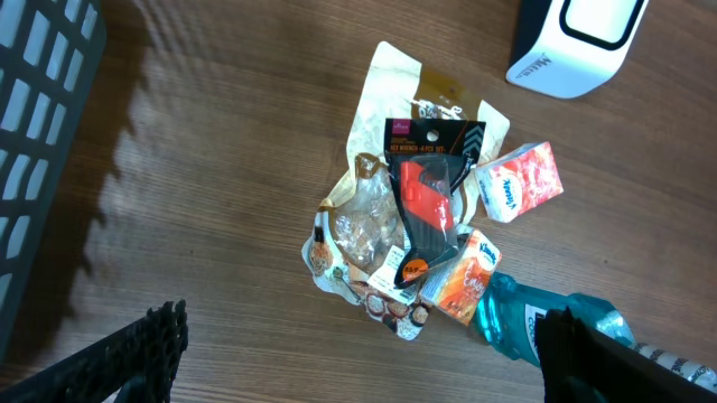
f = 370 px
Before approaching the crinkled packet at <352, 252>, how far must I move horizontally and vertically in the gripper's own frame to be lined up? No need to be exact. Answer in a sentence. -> It's 1 centimetre to the left and 9 centimetres down.
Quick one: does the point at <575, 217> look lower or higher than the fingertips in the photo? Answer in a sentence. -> The point at <575, 217> is higher in the photo.
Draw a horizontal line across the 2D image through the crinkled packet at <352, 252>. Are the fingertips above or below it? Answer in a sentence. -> The fingertips appear below the crinkled packet at <352, 252> in the 2D image.
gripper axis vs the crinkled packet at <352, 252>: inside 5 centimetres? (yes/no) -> No.
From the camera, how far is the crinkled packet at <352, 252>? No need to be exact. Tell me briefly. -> 29 centimetres.
